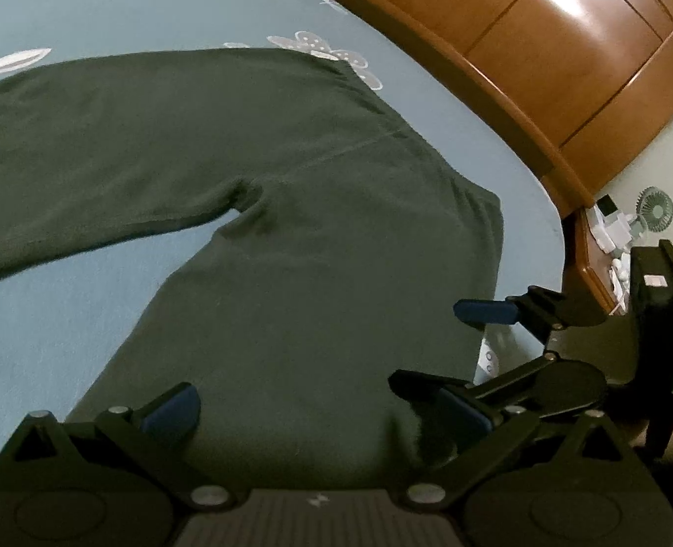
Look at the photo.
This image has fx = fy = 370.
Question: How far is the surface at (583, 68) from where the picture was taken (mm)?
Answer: 492 millimeters

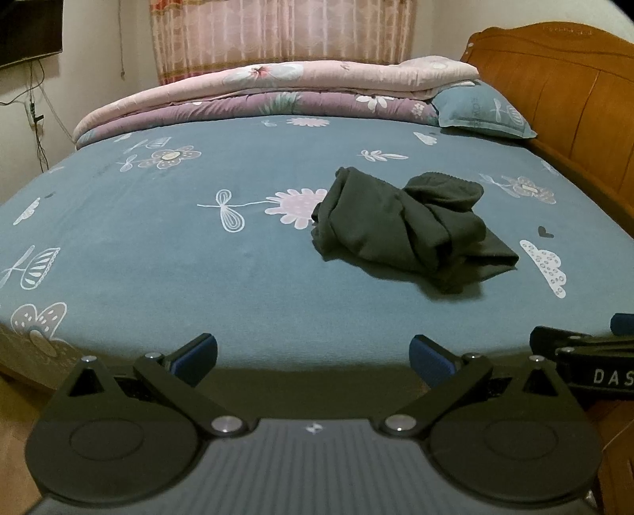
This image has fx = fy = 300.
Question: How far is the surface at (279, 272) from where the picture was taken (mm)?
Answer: 340 millimeters

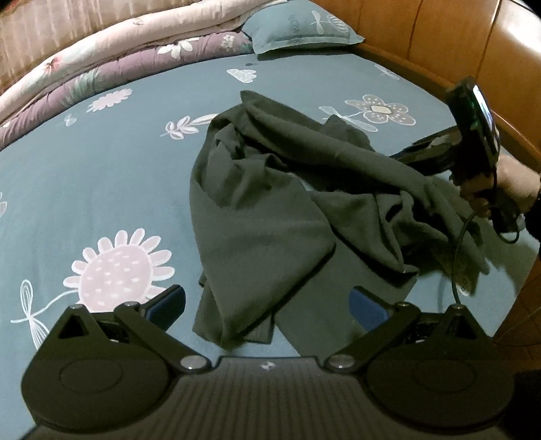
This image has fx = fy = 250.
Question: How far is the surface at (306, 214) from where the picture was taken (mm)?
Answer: 263 millimeters

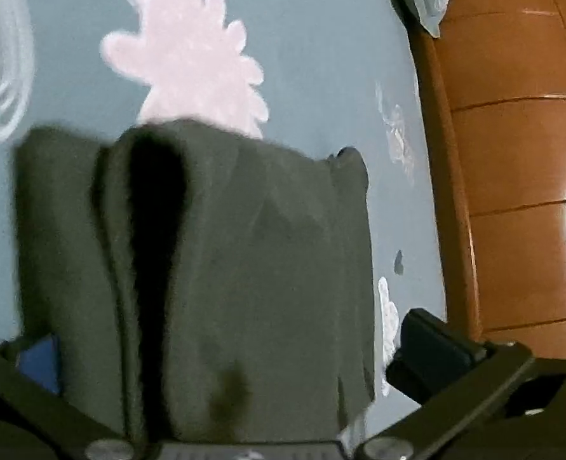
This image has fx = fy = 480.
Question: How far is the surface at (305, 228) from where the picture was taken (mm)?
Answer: 232 millimeters

